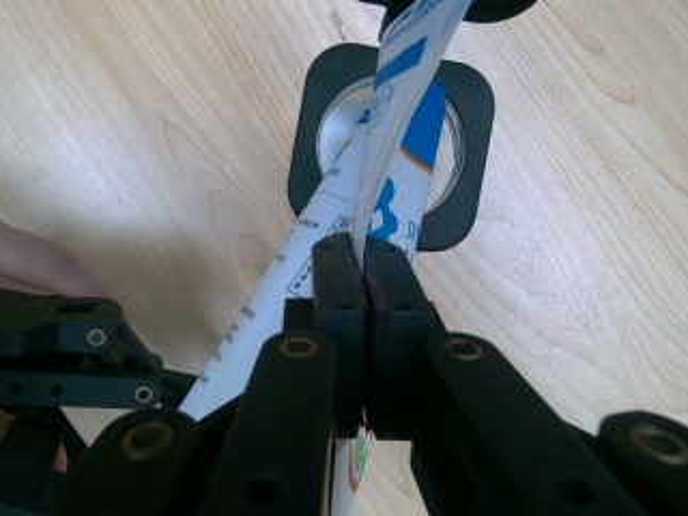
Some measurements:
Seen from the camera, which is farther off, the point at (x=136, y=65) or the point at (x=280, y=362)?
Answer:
the point at (x=136, y=65)
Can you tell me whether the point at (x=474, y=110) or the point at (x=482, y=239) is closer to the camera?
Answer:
the point at (x=474, y=110)
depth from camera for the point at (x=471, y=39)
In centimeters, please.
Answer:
around 26.3cm
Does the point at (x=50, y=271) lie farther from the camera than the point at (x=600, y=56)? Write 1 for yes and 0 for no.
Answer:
0
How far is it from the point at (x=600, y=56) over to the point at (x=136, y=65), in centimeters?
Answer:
around 25.8cm
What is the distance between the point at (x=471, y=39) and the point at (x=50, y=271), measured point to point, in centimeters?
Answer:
around 23.9cm
